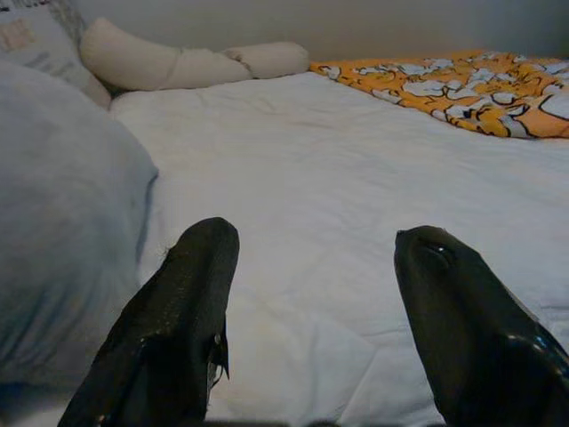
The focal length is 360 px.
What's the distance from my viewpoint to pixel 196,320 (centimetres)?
6.4
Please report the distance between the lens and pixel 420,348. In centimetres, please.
8.5
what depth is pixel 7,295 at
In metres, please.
0.214
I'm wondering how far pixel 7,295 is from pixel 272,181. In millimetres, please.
383
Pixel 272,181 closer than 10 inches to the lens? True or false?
False.
